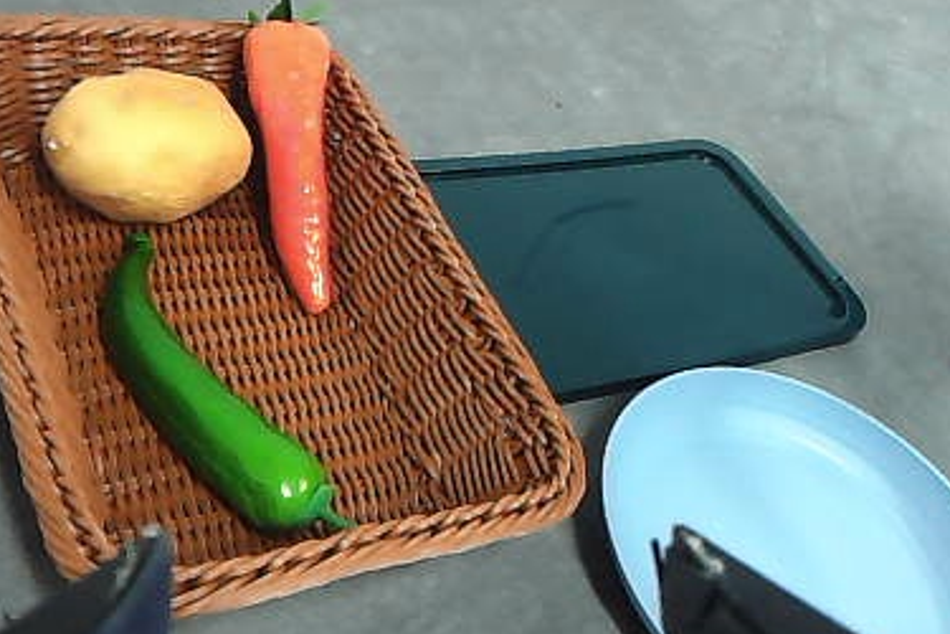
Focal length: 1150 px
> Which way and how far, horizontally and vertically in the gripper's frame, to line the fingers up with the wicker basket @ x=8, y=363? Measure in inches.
5.3 in left, 2.7 in down
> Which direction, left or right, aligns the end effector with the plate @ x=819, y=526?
Right
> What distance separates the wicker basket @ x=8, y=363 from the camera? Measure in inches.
14.8 in
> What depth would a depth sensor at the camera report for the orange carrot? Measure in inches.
19.9 in
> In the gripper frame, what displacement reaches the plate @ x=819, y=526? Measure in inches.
7.2 in right, 7.6 in down, 13.7 in forward
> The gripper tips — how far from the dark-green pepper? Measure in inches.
11.5 in
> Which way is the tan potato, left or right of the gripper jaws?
Left
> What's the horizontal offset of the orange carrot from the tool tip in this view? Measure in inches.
2.2 in left
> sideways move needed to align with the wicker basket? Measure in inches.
5.3 in left
